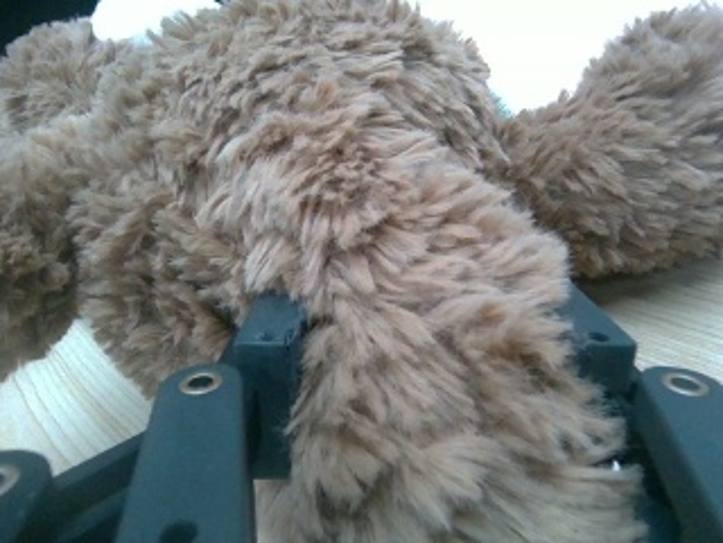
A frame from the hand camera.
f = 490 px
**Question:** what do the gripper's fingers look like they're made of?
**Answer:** they look like dark, matte plastic with metal rings at the joints.

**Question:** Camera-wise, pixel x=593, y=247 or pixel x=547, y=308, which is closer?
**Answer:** pixel x=547, y=308

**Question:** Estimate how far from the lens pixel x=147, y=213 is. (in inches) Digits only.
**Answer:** 3.7

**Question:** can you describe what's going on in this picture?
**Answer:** a fluffy brown stuffed toy fills most of the view, resting on a pale surface with a wood-like grain. the dark jaws of a gripper are on either side of part of it, near the bottom of the photo.

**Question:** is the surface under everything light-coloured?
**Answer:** yes, it's pale

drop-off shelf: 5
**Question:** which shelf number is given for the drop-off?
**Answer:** the drop-off shelf is number 5.

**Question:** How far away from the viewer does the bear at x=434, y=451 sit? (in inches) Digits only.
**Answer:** 2.6

